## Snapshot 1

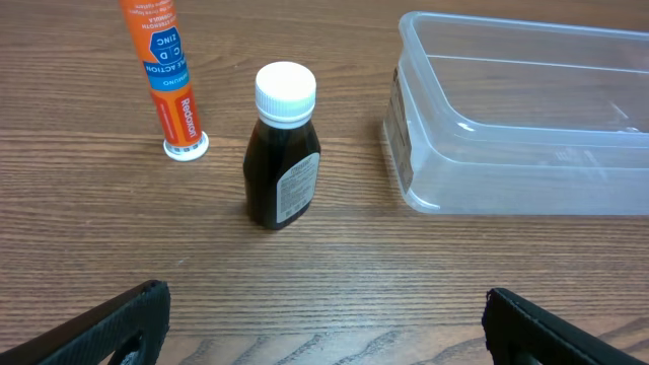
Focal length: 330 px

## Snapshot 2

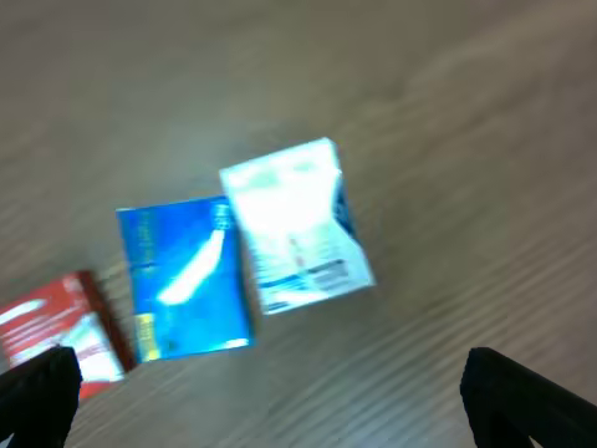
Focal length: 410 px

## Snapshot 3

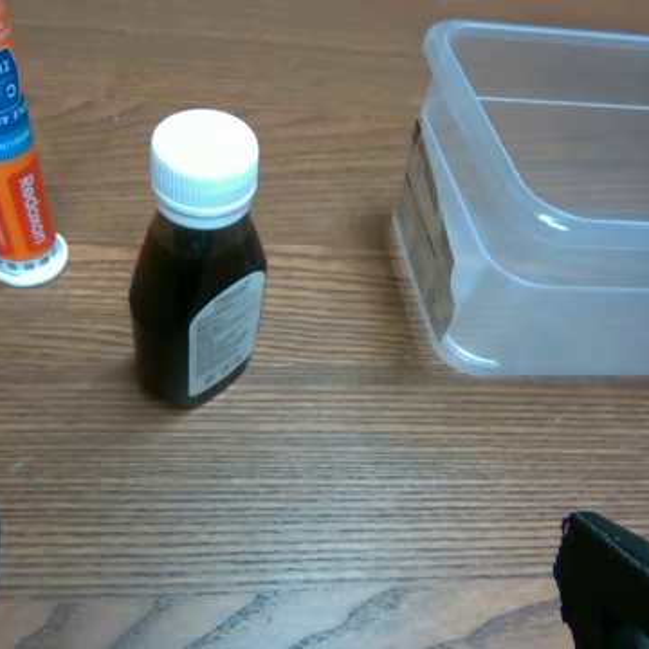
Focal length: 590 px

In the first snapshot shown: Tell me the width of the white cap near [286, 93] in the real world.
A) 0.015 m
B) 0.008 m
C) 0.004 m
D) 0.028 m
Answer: D
